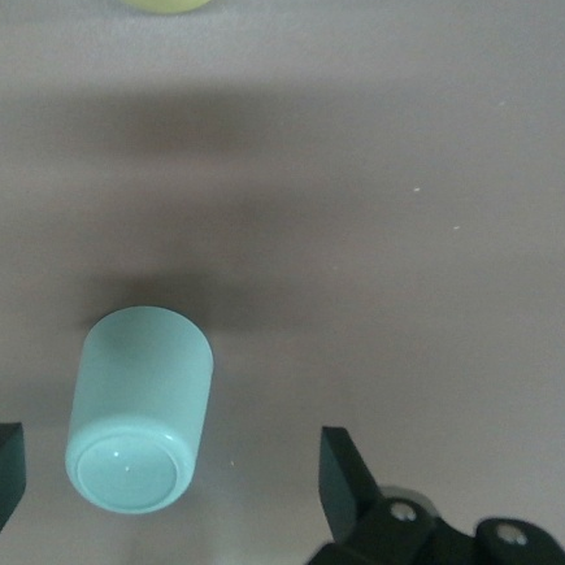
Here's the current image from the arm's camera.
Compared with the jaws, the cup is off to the left.
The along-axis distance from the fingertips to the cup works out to 4.7 cm.
